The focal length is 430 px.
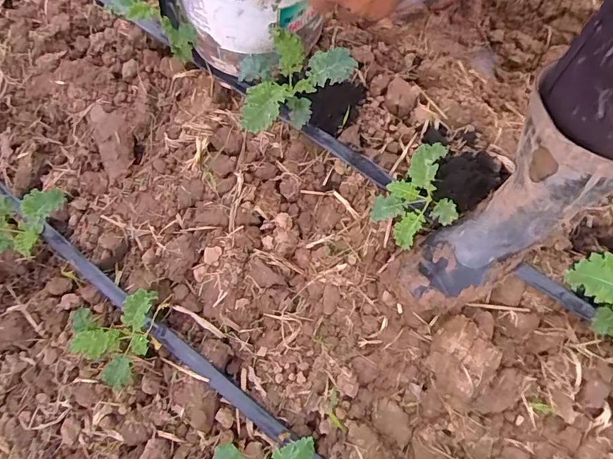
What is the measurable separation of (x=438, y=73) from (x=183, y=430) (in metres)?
0.670

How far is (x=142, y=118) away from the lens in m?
0.714

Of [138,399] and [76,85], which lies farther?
[76,85]

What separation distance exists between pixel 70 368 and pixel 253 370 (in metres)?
0.265

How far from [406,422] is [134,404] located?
374mm

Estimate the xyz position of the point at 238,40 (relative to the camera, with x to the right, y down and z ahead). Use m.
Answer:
(-0.095, -0.265, 0.600)

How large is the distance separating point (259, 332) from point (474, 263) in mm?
319

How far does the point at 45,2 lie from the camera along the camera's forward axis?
754 millimetres

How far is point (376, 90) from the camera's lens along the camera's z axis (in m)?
0.688

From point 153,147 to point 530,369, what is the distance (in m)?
0.649

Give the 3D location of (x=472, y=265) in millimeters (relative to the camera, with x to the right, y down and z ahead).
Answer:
(218, 47, 574)

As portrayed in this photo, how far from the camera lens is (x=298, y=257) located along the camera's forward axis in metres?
0.644

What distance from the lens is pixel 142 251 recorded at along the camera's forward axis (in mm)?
663

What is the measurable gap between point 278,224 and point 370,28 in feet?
1.238

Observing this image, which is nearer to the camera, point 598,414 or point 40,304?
point 598,414

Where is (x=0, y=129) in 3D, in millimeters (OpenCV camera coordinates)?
(-554, -182, 764)

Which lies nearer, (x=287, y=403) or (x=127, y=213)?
(x=287, y=403)

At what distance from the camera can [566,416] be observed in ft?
1.867

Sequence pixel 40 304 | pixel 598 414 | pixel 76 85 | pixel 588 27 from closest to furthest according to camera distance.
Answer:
pixel 588 27
pixel 598 414
pixel 40 304
pixel 76 85

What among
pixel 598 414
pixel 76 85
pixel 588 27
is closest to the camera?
pixel 588 27

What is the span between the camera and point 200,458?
0.575 metres

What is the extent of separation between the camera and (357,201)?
64.6 centimetres

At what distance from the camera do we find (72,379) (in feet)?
2.016
